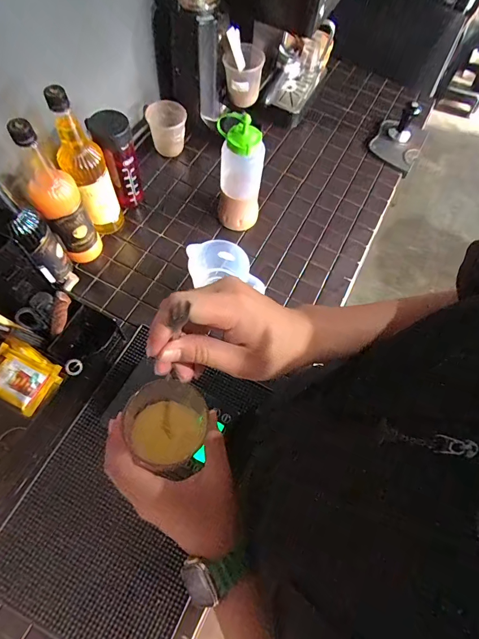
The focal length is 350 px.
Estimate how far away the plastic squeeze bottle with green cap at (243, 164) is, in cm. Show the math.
Edge pixels: (240, 113), (242, 231)
True size: about 23.0 cm
Size in pixels = sqrt((242 - 240)^2 + (231 - 113)^2) = 118 px
Distance = focal length * true size / size in pixels = 350 * 23.0 / 118 = 68.2 cm
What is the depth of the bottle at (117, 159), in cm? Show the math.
Edge pixels: (100, 110), (141, 202)
True size: about 20.2 cm
Size in pixels = sqrt((141 - 100)^2 + (202 - 110)^2) = 101 px
Distance = focal length * true size / size in pixels = 350 * 20.2 / 101 = 70.0 cm
